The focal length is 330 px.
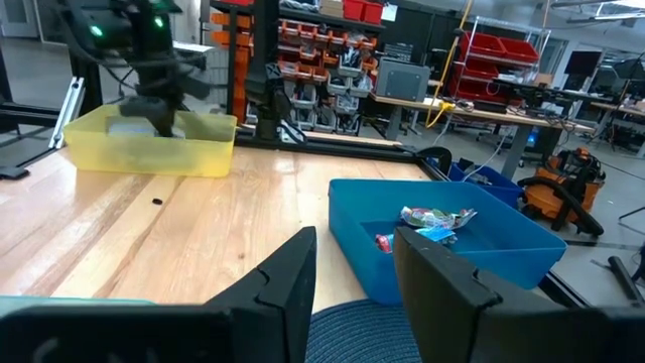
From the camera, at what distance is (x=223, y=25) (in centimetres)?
253.2

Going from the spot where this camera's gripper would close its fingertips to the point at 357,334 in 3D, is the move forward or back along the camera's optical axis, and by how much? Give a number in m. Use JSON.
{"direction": "forward", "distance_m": 0.191}

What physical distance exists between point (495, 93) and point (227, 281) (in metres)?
3.333

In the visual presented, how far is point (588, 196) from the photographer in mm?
2459

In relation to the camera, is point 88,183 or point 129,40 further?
point 88,183

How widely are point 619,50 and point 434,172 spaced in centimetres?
533.3

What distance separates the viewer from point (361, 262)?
14.04 inches

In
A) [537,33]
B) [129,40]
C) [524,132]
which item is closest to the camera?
[129,40]

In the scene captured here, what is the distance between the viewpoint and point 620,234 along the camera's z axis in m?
2.557

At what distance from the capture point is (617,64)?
13.691 feet

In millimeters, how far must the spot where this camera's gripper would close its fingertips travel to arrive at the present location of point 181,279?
287

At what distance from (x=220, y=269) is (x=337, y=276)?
131mm

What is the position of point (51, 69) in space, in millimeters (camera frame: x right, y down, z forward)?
(-3261, -1354, 3840)

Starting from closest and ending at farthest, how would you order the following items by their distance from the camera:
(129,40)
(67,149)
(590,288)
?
(129,40) → (67,149) → (590,288)

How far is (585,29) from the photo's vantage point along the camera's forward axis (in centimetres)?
424.8

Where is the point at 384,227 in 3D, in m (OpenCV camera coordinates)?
(0.090, 0.068, 0.499)

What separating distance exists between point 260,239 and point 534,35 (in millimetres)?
5039

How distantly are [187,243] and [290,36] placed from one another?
2.144 meters

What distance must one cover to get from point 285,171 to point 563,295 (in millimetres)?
471

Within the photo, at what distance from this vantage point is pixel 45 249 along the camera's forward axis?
34.5 cm

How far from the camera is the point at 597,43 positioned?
4.282 meters

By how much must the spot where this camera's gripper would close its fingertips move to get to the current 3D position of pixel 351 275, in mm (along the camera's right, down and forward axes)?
(19, 89, 268)

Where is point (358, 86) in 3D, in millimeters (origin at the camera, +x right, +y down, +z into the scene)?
(232, -686, 2316)

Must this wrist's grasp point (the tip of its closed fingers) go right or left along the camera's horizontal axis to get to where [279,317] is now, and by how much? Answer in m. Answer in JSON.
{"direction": "left", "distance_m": 0.019}

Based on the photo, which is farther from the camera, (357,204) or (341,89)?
(341,89)

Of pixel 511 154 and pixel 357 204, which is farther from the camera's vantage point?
pixel 511 154

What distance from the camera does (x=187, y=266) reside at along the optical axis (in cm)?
35.5
